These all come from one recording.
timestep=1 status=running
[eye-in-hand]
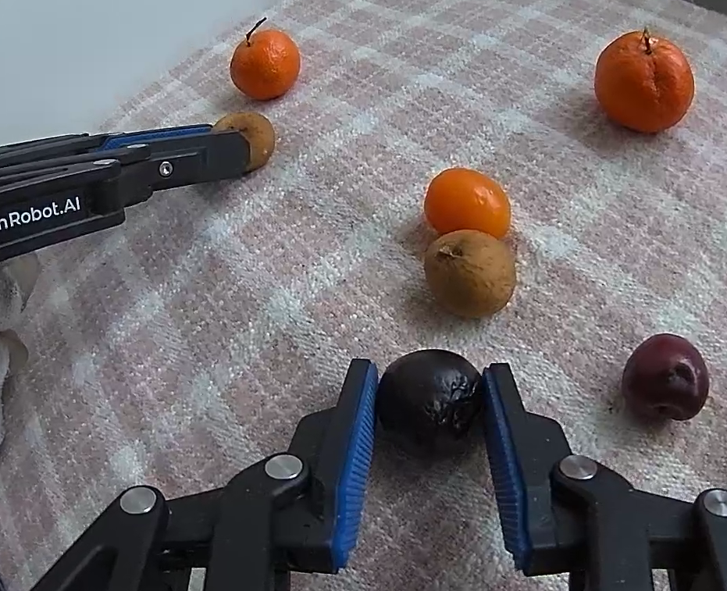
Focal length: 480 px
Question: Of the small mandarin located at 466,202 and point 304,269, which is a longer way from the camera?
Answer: point 304,269

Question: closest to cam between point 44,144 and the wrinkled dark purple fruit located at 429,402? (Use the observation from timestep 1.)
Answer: wrinkled dark purple fruit located at 429,402

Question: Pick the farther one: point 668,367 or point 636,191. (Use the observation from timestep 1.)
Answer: point 636,191

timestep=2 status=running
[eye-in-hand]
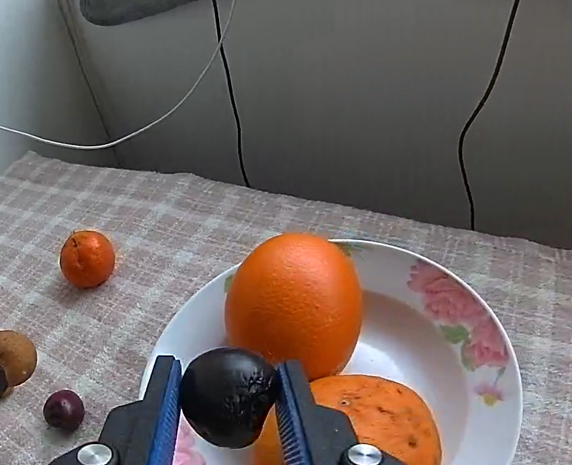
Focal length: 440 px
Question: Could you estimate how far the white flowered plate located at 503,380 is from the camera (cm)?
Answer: 18.1

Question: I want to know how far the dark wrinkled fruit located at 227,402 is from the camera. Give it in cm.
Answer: 10.5

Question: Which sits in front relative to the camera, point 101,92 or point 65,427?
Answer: point 65,427

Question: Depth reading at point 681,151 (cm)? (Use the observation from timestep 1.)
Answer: 14.9

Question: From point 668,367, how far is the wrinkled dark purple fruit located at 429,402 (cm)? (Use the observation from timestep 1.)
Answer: 6.0

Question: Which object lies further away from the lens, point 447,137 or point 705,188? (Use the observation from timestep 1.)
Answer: point 447,137

